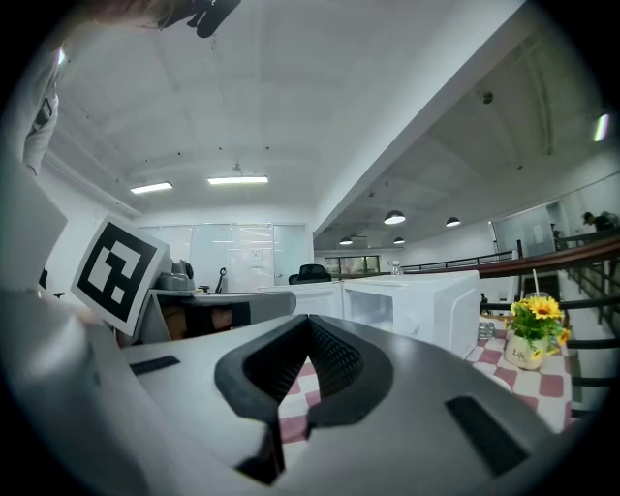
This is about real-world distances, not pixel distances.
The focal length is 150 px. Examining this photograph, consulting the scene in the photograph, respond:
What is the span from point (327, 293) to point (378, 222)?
5.290 meters

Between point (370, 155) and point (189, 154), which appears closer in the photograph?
point (370, 155)

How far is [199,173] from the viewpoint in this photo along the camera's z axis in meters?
2.991

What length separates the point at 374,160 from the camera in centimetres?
135.9

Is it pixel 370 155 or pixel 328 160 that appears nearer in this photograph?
pixel 370 155

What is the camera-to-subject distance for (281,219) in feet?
12.262

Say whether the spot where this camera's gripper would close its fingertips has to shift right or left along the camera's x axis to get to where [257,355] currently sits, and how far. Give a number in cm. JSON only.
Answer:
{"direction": "left", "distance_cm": 1.9}

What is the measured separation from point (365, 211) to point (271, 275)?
3438mm

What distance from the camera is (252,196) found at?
3.686 metres

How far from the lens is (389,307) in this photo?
2.117 ft

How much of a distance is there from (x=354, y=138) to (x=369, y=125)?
37.4cm

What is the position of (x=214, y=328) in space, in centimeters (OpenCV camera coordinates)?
(-7.4, 6.2, 9.1)

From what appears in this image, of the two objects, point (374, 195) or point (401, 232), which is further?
point (401, 232)

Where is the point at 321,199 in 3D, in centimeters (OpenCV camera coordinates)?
(21.8, -111.5, 328.5)

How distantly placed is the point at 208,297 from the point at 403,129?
1557 mm

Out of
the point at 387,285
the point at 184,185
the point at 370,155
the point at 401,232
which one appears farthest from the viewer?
the point at 401,232

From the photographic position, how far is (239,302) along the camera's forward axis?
0.103 meters

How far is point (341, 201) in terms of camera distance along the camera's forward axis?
226.6 centimetres

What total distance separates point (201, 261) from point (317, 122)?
3.970 metres

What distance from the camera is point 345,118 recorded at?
5.751ft

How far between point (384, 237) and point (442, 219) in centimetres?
225.8

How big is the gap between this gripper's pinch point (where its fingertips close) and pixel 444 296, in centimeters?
29.3

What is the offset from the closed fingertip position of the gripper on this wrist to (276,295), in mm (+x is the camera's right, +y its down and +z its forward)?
(-26, -7, 26)

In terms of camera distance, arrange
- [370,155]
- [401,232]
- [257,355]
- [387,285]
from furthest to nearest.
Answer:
[401,232], [370,155], [387,285], [257,355]

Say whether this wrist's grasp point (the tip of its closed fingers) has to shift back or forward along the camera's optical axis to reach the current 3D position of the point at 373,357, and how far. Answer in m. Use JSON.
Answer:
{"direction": "back", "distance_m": 0.053}

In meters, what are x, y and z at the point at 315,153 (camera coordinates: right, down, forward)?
(0.079, -2.057, 2.894)

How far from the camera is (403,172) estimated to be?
108.47 inches
